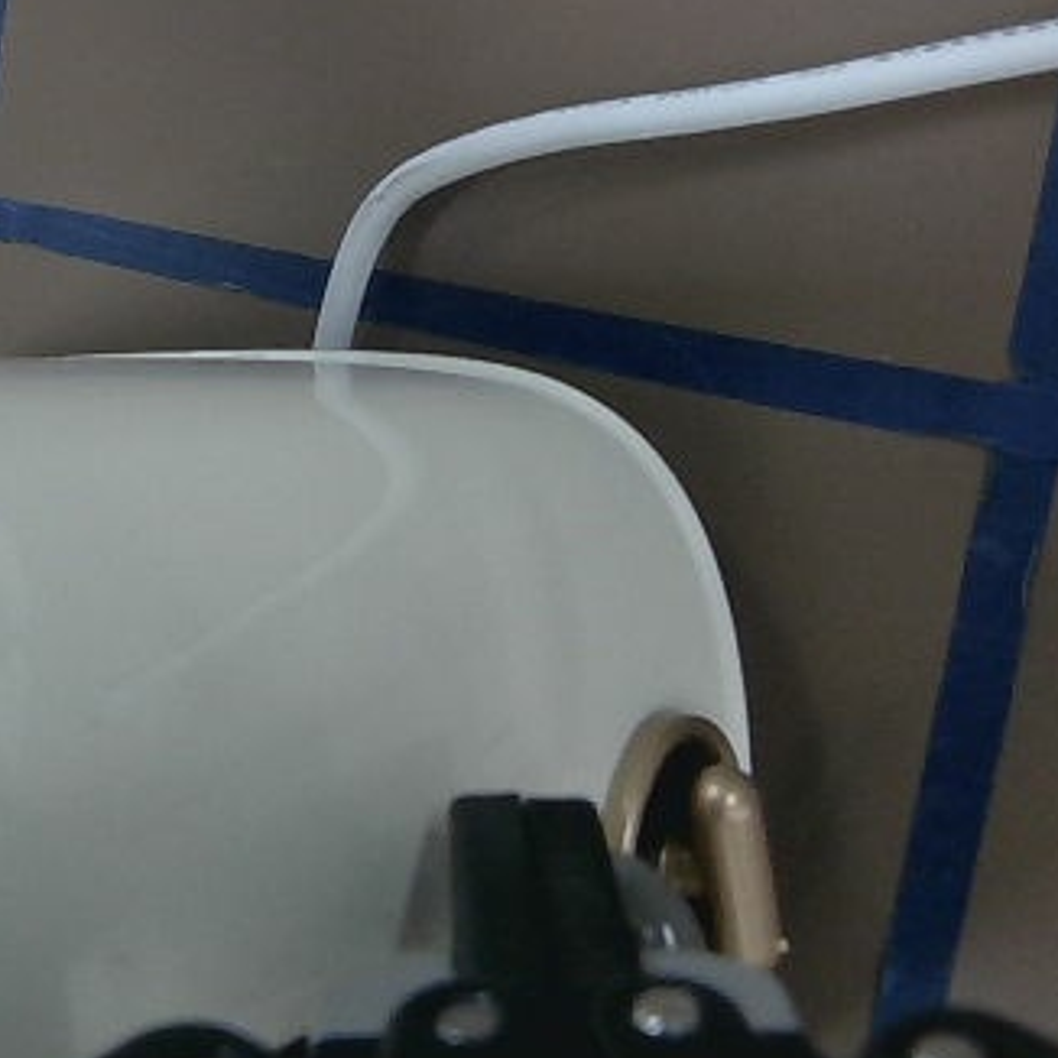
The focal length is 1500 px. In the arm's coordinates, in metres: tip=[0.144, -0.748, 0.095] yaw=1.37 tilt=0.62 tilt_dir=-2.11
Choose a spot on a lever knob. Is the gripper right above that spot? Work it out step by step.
Lever knob: at (705, 848)
Where the gripper would land: (685, 829)
Error right in the picture: about 0.003 m
Error up in the picture: about -0.003 m
Picture right, in the arm's axes = (cos(yaw), sin(yaw)) = (cos(1.37), sin(1.37)) = (0.199, 0.980)
Picture up, in the arm's axes = (-sin(yaw), cos(yaw)) = (-0.980, 0.199)
Move = error right * picture right + error up * picture up = 0.003 * (0.199, 0.980) + (-0.003) * (-0.980, 0.199) = (0.004, 0.002) m
New position = tip + move = (0.144, -0.748) + (0.004, 0.002) = (0.148, -0.746) m
Distance to move = sqrt(0.004^2 + 0.002^2) = 0.004 m
Lined up (within 0.02 m)? 0.004 < 0.02, so yes
